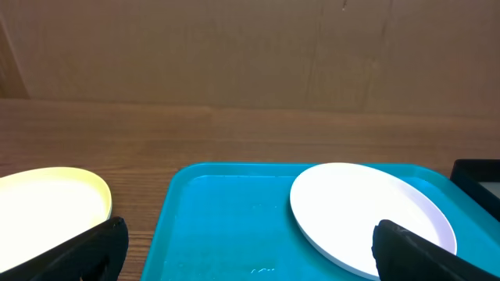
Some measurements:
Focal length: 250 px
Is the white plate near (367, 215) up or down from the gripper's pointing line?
To aim directly at the white plate near (367, 215), the end effector must shift, in its own frame, down.
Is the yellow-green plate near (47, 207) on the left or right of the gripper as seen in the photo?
Left, judging by the image.
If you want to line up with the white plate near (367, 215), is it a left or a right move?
Right, that's it.
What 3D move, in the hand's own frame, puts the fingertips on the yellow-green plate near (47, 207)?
It's 0.246 m left, 0.133 m down and 0.166 m forward in the gripper's frame.
